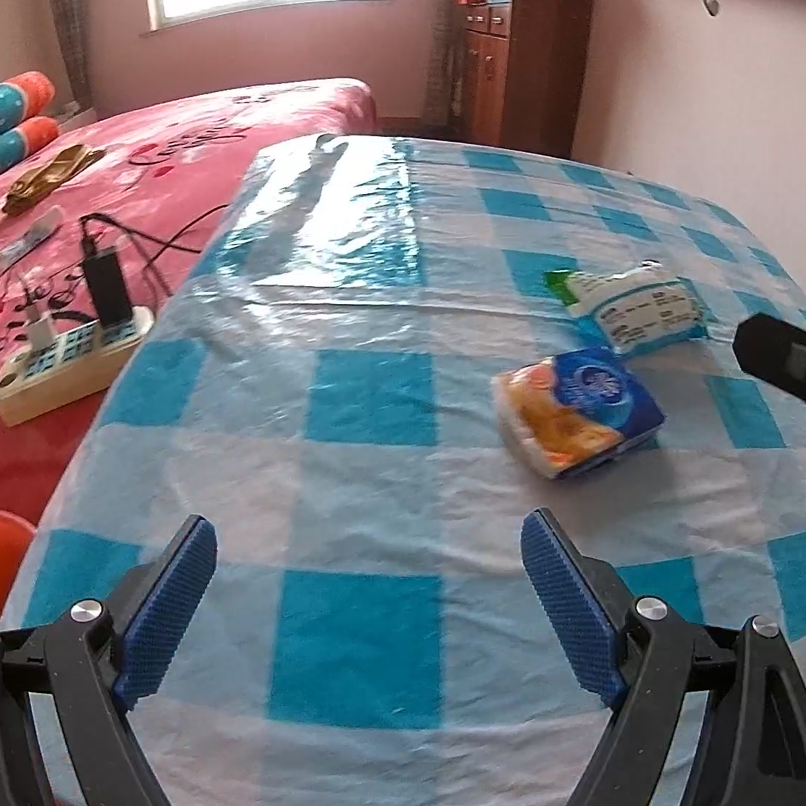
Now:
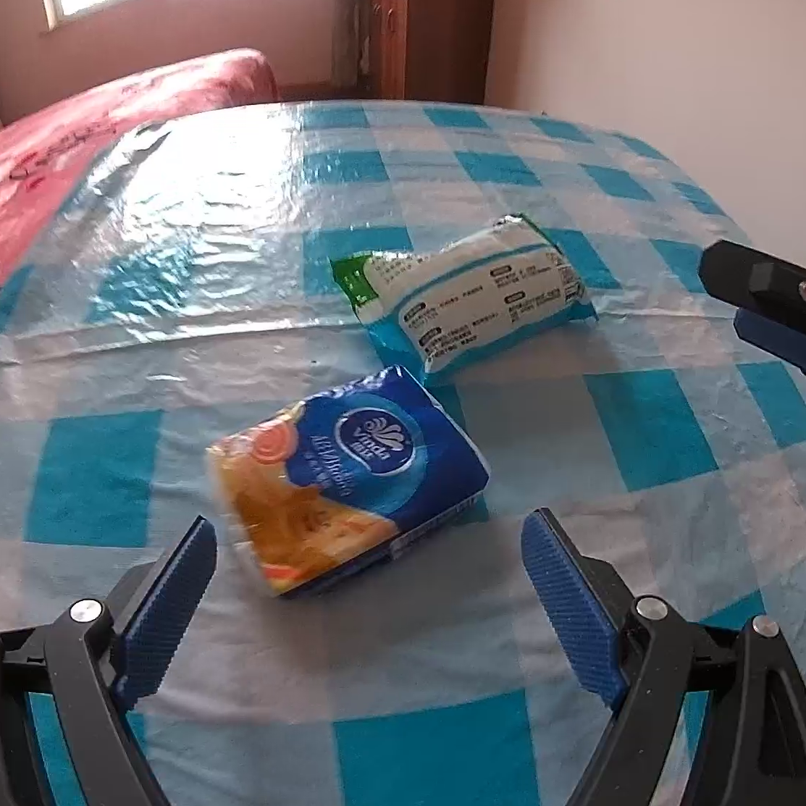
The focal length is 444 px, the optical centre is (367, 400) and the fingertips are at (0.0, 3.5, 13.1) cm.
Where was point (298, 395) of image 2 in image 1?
[534, 357]
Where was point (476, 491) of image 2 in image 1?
[656, 425]
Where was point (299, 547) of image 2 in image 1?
[565, 443]
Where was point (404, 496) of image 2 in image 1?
[623, 419]
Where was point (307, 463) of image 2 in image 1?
[563, 393]
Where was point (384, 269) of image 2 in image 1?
[584, 282]
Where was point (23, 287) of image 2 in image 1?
[252, 243]
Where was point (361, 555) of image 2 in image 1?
[604, 451]
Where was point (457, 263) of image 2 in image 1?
[633, 285]
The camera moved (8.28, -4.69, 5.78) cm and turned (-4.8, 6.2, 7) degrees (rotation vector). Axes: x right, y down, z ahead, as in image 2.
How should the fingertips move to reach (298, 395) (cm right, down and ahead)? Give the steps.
In image 1: (534, 357)
Lens distortion: small
Corrected for the turn = (534, 357) rotated by (4.8, -6.2, -7) degrees = (475, 304)
Disparity in x = 475 - 298 = 177 px
Pixels from centre = 475 - 367 = 108 px
Depth = (focal length × move right - pixels from centre × move ahead) / disparity = (444 × 8.28 - 108 × 5.78) / 177 = (3676.32 - 624.24) / 177 = 3052.08 / 177 = 17.2 cm
Right of the camera = (x - centre x) × depth / focal length = (298 - 367) × 17.2 / 444 = -2.7 cm
Down from the camera = (y - centre y) × depth / focal length = (395 - 400) × 17.2 / 444 = -0.2 cm
From the fingertips = (right, down, depth) - fingertips = (-2.7, -0.2, 17.2) - (0.0, 3.5, 13.1) = (-2.7, -3.7, 4.1) cm
If I closed now, would that point be between the fingertips? no
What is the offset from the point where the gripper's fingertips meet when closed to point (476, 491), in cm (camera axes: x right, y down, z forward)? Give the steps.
In image 1: (656, 425)
Lens distortion: noticeable, but triangulation still works here
Corrected for the turn = (656, 425) rotated by (4.8, -6.2, -7) degrees = (591, 357)
Disparity in y = 357 - 491 = -134 px
Pixels from centre = 357 - 400 = -43 px
Depth = (focal length × move down - pixels from centre × move ahead) / disparity = (444 × (-4.69) - (-43) × 5.78) / (-134) = (-2082.36 - (-248.54)) / (-134) = -1833.82 / (-134) = 13.7 cm
Right of the camera ≈ 3.5 cm
Down from the camera ≈ 2.9 cm
From the fingertips = (right, down, depth) - fingertips = (3.5, 2.9, 13.7) - (0.0, 3.5, 13.1) = (3.5, -0.6, 0.6) cm
If I closed now, would that point be between the fingertips? maybe
